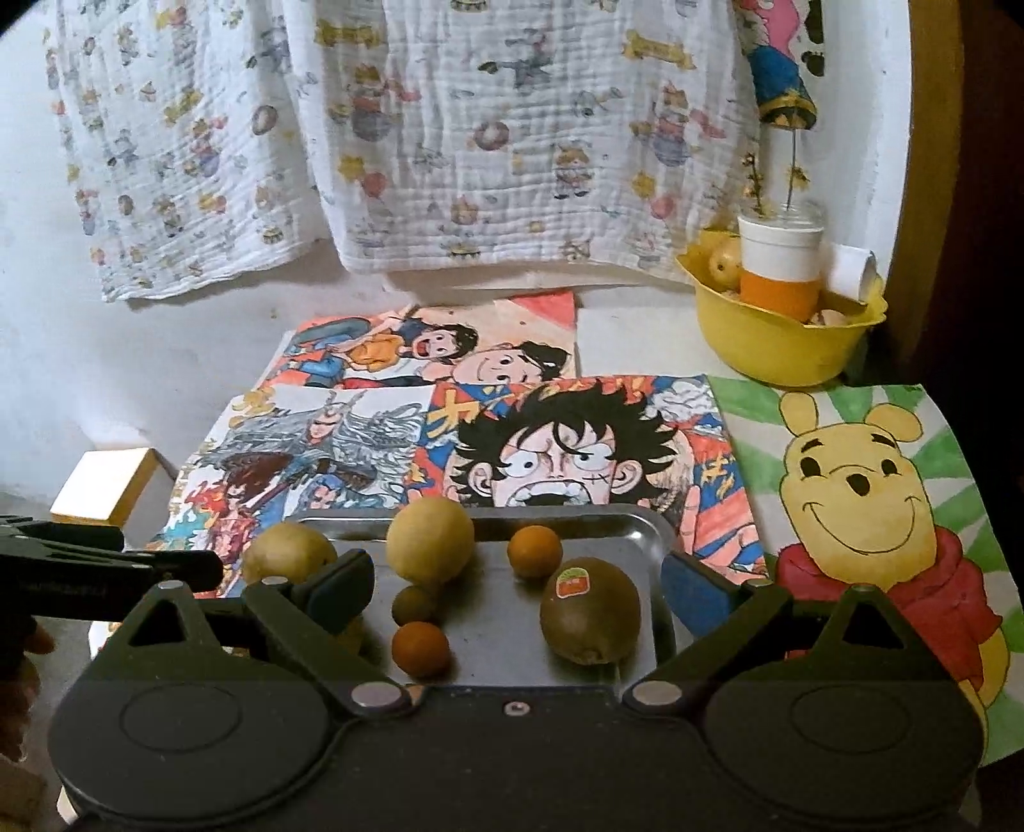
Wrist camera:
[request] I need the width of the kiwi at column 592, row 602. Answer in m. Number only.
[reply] 0.054
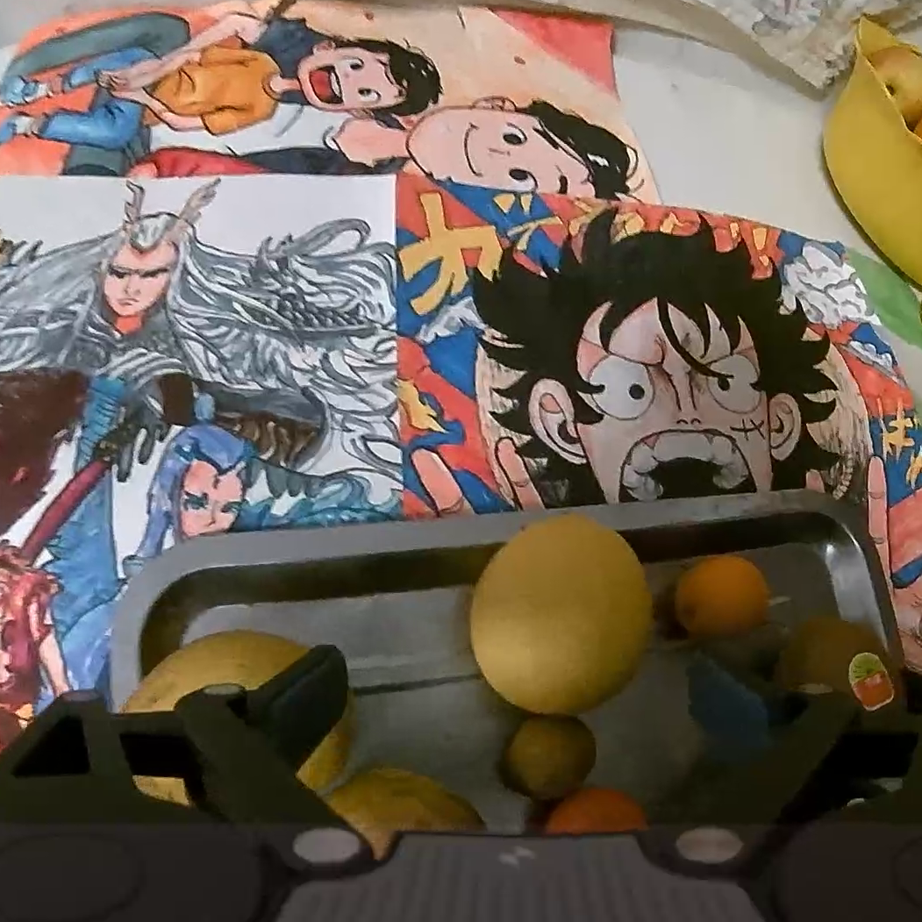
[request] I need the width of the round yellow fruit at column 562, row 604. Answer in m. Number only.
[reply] 0.055
